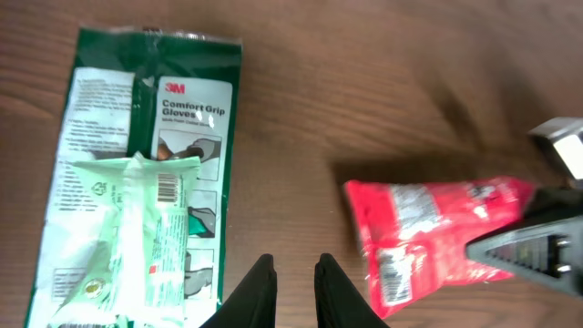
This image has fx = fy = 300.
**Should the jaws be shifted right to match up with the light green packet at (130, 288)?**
no

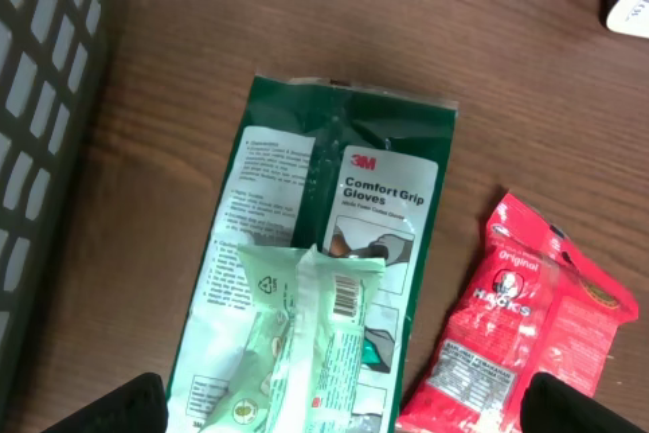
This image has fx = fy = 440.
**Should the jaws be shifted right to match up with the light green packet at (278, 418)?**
no

